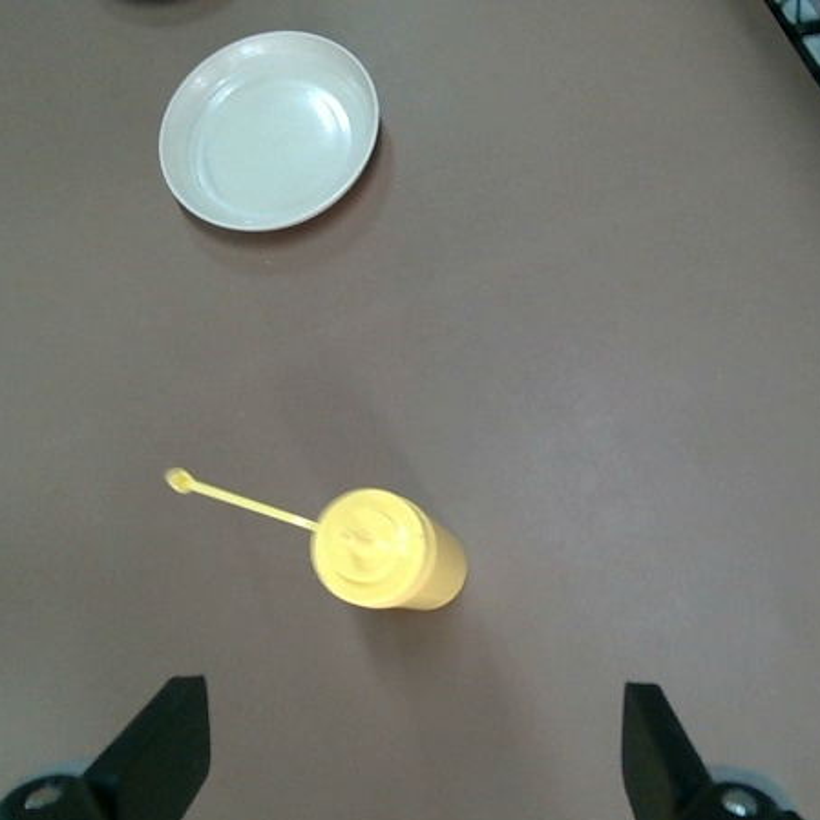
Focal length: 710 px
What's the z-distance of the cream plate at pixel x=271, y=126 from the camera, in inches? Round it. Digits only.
25
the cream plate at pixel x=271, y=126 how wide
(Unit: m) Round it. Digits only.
0.20
